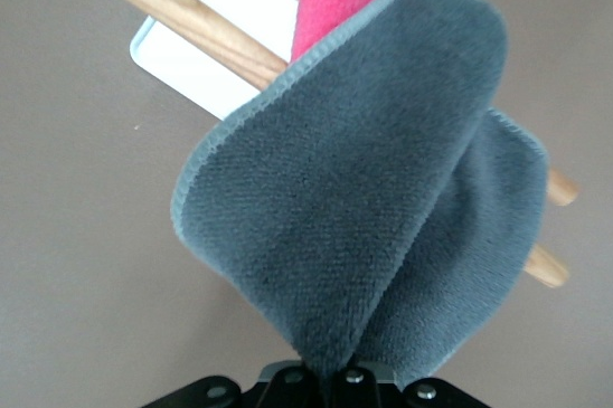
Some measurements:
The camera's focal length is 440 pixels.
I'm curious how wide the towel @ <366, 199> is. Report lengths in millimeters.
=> Around 111 mm, I'd say.
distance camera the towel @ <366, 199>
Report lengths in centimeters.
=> Roughly 13.6 cm from the viewpoint.
